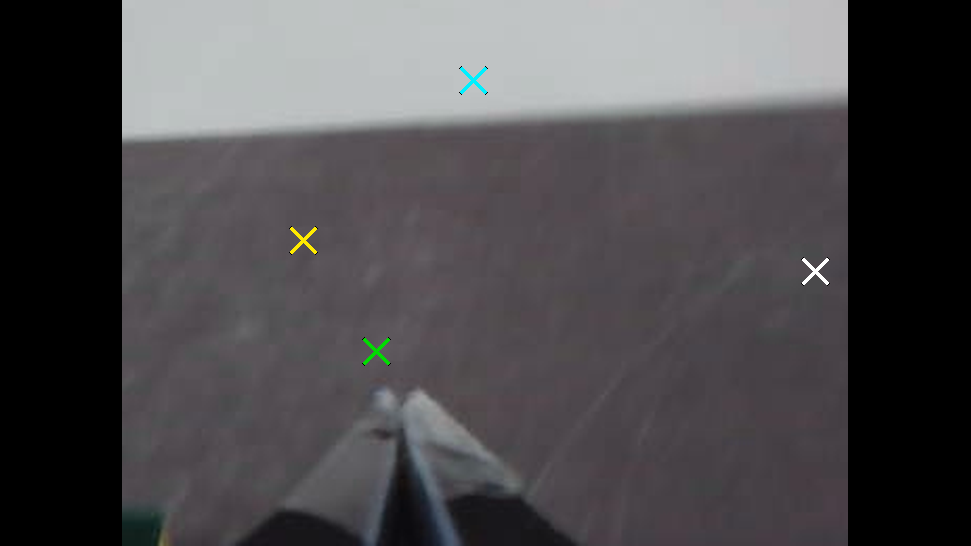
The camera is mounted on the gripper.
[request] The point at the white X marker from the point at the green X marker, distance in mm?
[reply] I get 239 millimetres.
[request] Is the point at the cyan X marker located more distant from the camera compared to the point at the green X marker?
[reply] Yes
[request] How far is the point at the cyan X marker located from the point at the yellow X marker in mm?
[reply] My estimate is 246 millimetres.
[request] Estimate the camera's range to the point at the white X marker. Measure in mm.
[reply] The point at the white X marker sits about 526 millimetres away.
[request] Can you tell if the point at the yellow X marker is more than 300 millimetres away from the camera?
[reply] Yes
